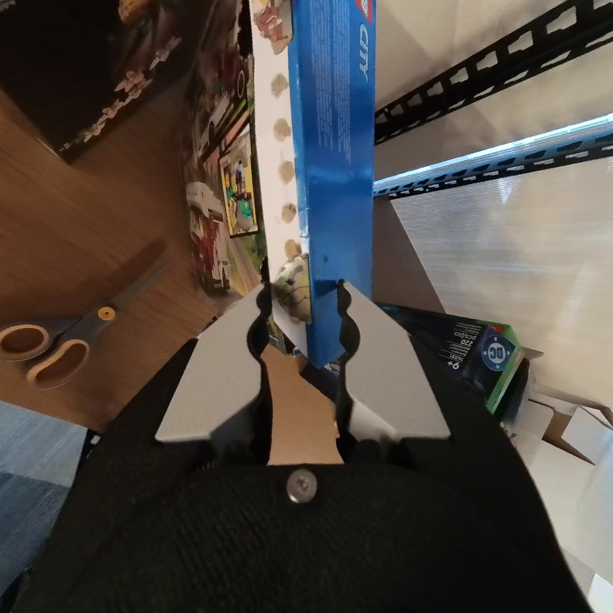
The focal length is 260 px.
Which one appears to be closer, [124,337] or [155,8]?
[155,8]

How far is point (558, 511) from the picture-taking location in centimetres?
62.1

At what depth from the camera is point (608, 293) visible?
1.354ft

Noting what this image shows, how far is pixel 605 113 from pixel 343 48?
334 millimetres

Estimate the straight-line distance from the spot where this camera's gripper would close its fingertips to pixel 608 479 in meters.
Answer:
0.949

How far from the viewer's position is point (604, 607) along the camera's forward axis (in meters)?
0.696

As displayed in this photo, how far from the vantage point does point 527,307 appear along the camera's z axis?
0.542 meters

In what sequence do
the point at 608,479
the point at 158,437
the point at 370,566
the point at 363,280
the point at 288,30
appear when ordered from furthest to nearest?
1. the point at 608,479
2. the point at 363,280
3. the point at 288,30
4. the point at 158,437
5. the point at 370,566

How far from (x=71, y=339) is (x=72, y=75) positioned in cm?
25.6

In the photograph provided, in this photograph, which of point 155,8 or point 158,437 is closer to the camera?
point 158,437

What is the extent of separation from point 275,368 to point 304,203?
38.5 centimetres

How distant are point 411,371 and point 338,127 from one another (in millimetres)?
130

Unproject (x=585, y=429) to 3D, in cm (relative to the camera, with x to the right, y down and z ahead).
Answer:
(69.3, 30.6, 63.9)

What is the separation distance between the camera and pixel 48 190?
0.899ft

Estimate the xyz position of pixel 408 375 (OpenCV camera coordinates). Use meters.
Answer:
(0.031, 0.021, 0.078)

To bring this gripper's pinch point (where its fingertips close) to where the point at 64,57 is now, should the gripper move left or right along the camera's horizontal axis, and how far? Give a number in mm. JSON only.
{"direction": "left", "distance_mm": 142}

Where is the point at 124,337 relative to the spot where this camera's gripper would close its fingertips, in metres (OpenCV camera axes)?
(-0.235, 0.054, 0.181)

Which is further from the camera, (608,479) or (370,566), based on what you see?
(608,479)

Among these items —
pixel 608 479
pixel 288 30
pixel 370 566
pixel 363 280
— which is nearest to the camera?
pixel 370 566

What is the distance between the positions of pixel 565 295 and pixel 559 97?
33.4cm

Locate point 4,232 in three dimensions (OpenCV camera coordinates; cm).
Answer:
(-30.8, -7.6, 26.3)

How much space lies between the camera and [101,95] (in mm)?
215

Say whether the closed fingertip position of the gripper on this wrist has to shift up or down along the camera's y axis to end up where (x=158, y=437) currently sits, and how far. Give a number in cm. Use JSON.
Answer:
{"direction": "down", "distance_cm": 4.5}

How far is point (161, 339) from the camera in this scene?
1.175ft

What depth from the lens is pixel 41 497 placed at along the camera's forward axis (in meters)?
1.266

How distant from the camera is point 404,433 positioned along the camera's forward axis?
0.063 m

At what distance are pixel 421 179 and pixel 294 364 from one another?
0.405m
